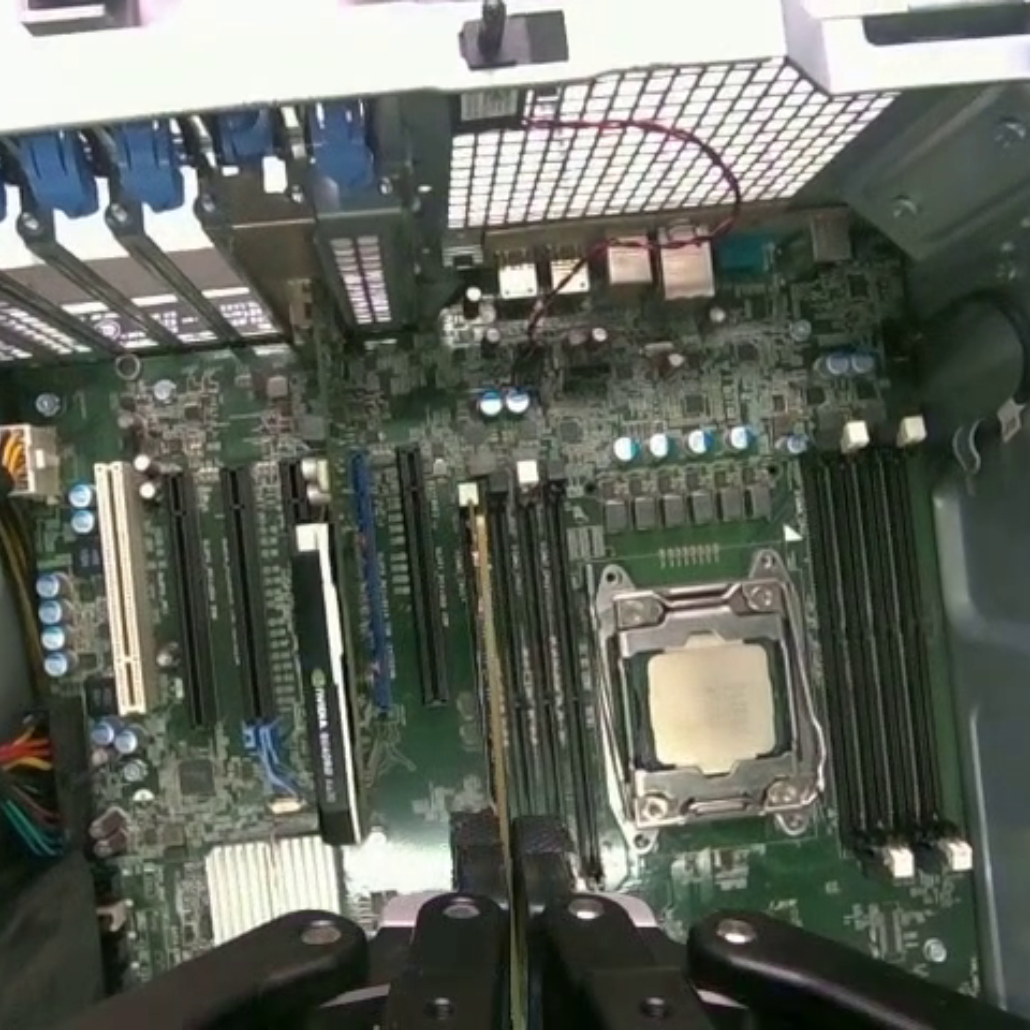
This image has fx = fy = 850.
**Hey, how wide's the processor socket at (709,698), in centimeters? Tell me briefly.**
For the processor socket at (709,698), the width is 7.4 cm.

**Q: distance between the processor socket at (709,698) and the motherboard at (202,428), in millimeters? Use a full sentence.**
The vector from the processor socket at (709,698) to the motherboard at (202,428) has a length of 202 mm.

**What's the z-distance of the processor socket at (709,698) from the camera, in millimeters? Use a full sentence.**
Looking through the camera, the processor socket at (709,698) is about 295 mm away.

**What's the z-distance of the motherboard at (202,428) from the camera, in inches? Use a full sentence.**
The estimated depth of the motherboard at (202,428) from the camera is 11.8 in.

